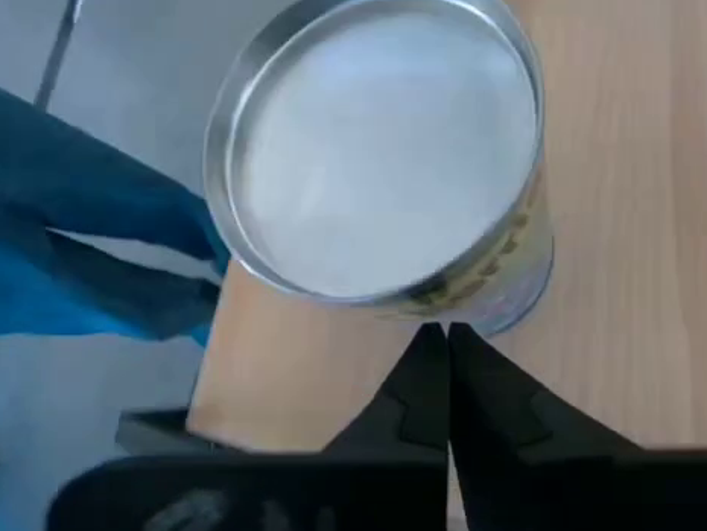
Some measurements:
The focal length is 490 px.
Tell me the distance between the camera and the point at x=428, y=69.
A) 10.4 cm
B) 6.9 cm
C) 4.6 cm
A
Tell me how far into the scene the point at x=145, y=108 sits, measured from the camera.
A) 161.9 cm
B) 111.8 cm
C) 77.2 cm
A
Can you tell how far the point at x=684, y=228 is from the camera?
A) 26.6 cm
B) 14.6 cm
B
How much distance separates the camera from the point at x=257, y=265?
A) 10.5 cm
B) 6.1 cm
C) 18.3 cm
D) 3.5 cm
A
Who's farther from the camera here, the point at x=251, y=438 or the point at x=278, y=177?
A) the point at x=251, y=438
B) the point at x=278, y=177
A
